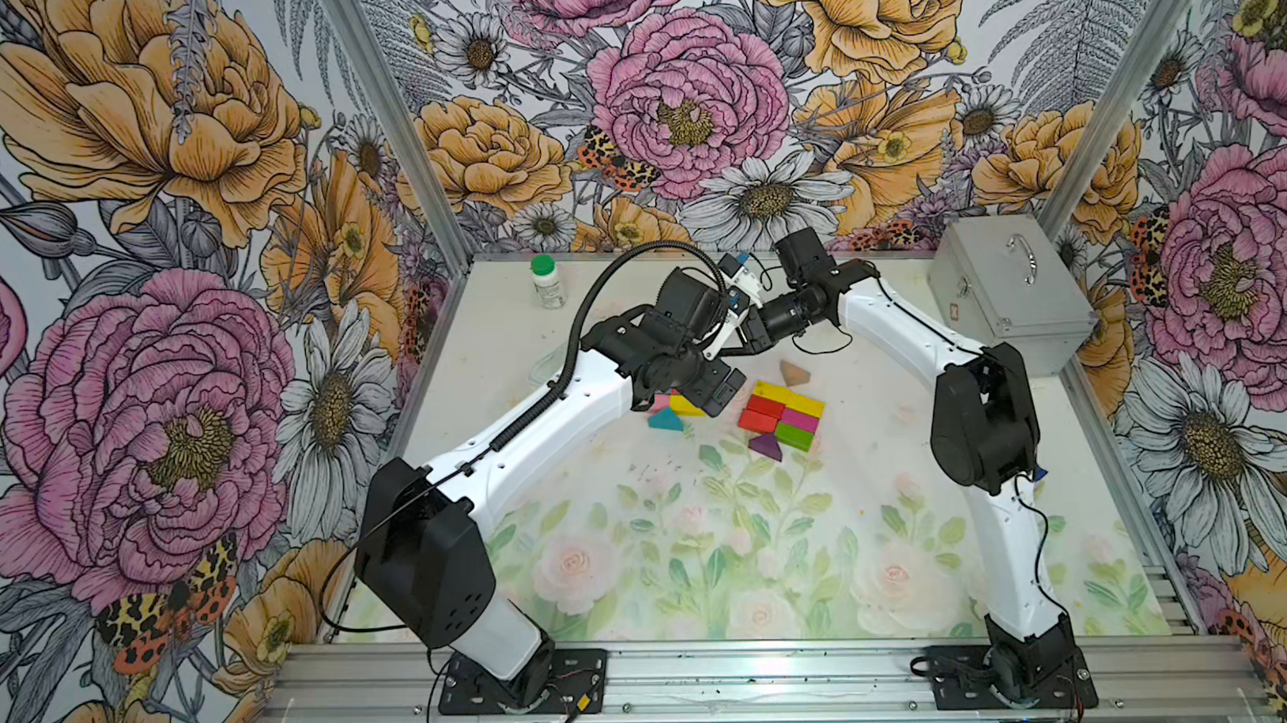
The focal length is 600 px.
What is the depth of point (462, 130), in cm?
105.3
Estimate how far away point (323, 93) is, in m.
0.860
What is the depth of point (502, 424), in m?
0.491
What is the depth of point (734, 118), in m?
1.037
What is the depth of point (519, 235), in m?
1.240
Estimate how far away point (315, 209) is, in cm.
83.2
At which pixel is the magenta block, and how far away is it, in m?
(794, 417), 0.993 m
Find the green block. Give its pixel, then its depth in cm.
(786, 434), 97.8 cm
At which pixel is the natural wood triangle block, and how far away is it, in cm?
(794, 375), 103.8 cm
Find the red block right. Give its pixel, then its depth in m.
(769, 408), 1.004 m
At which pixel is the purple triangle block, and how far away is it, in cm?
(765, 444), 95.1 cm
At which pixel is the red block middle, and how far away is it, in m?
(749, 419), 0.984 m
